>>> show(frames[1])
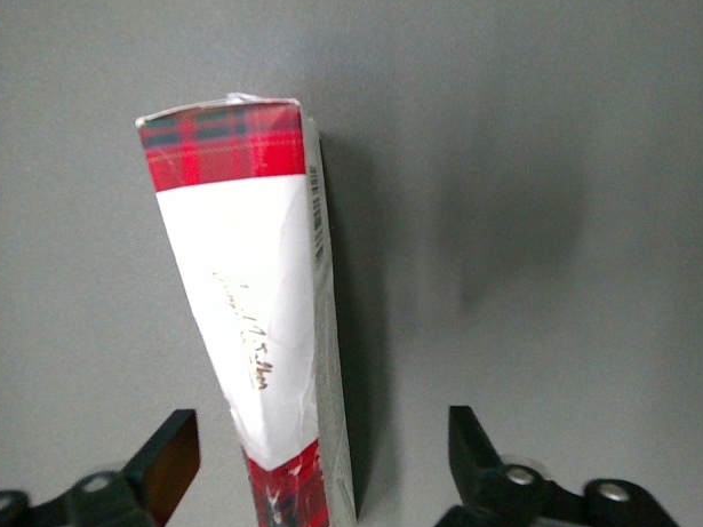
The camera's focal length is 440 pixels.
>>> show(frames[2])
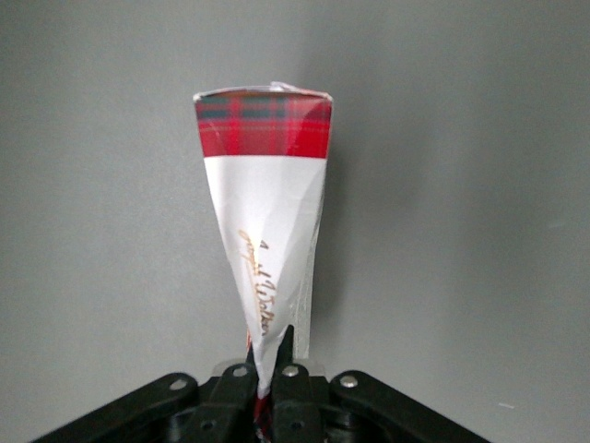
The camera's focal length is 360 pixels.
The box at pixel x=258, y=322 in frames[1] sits 11.7cm from the camera.
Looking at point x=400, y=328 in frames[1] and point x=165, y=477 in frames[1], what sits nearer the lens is point x=165, y=477 in frames[1].
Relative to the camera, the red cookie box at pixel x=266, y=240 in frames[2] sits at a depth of 12.0cm.
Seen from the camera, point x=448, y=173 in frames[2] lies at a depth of 33.5cm.
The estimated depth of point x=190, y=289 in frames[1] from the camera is 12.0cm.
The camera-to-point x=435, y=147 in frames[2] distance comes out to 32.9cm.
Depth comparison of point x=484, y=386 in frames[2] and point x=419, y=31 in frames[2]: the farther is point x=484, y=386 in frames[2].
